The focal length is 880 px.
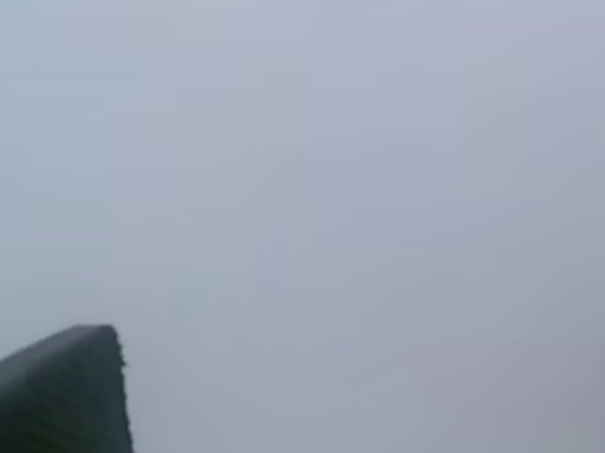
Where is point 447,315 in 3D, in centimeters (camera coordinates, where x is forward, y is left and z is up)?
(42.4, -7.1, -4.3)

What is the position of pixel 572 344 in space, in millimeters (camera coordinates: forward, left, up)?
(444, -140, -62)

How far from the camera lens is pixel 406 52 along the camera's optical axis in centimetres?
39.0

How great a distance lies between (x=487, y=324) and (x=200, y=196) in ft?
0.500

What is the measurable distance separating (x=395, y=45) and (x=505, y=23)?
0.054 metres

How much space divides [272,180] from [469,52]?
10.7 cm

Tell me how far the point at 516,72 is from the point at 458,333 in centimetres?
13.0

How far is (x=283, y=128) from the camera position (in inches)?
15.37

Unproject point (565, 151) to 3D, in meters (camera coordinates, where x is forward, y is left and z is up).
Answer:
(0.415, -0.129, 0.037)

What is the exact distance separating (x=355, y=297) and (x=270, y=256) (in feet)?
0.147

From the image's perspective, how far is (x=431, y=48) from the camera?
1.281 ft

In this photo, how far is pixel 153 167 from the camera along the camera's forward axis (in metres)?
0.393

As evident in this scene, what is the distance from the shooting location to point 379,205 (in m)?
0.403

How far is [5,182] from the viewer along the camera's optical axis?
397 millimetres

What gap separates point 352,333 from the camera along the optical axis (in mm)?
417

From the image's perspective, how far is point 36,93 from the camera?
0.387m

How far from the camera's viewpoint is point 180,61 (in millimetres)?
385

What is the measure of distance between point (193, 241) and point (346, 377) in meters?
0.097
